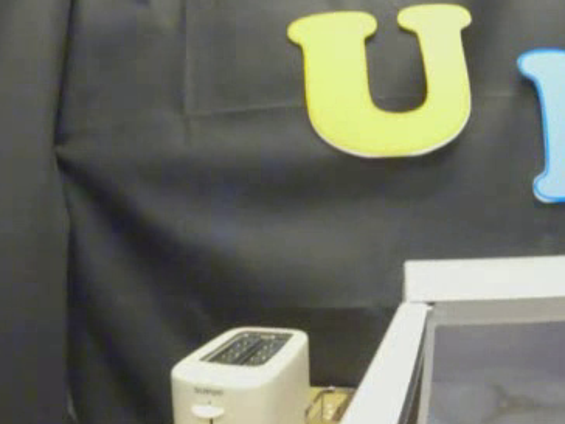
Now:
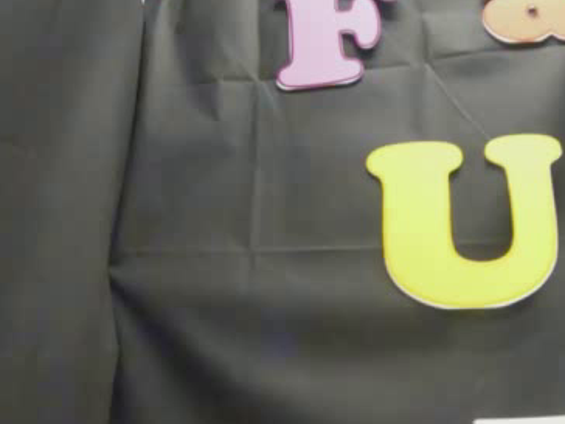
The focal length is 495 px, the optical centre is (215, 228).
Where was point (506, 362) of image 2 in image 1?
[432, 210]
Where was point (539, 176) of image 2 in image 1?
[449, 39]
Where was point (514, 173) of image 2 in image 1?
[426, 37]
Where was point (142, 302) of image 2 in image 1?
[87, 173]
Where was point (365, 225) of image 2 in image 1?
[289, 86]
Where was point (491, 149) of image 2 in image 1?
[403, 17]
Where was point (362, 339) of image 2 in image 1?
[293, 190]
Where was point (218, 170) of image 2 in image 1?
[149, 51]
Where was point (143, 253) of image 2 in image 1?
[86, 130]
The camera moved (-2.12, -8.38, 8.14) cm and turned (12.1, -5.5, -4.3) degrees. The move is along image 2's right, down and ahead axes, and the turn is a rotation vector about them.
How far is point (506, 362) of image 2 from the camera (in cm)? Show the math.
Same point in image 1: (432, 210)
Lens distortion: too large to triangulate
Estimated depth ≈ 67.2 cm
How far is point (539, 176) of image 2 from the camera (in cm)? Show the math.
Same point in image 1: (449, 39)
Lens distortion: too large to triangulate
Estimated depth ≈ 72.4 cm
